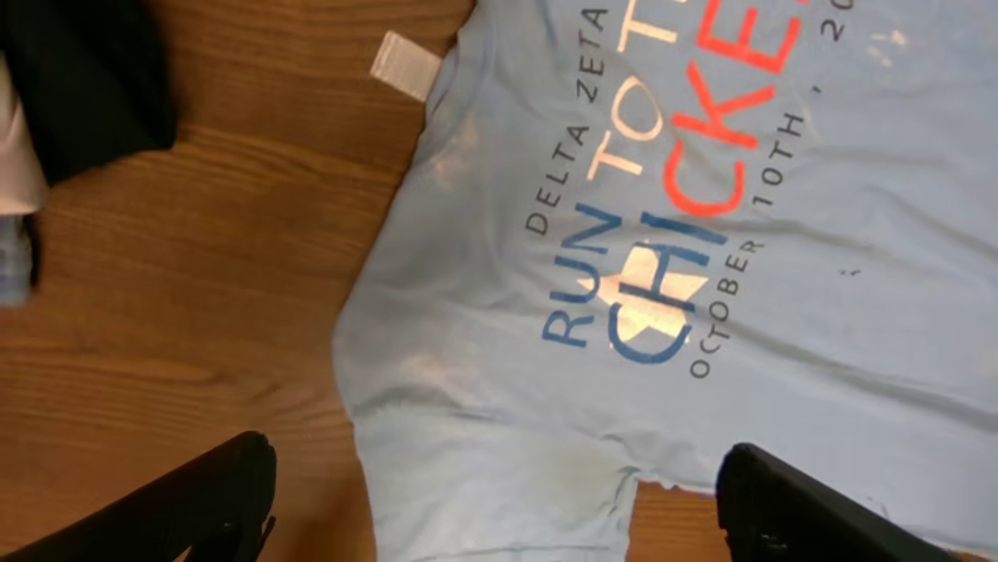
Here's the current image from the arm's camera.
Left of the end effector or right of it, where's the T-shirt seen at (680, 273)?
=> right
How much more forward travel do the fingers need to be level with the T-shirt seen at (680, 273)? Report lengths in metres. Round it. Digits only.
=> 0.24
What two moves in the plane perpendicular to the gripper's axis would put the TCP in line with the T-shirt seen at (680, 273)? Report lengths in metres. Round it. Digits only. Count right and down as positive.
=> [0.12, 0.07]
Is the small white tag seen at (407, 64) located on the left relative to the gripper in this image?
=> Yes.
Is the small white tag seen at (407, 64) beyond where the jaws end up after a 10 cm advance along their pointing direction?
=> Yes.
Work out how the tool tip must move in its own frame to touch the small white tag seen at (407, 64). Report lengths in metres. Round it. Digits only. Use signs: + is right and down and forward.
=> [-0.05, -0.06, 0.25]
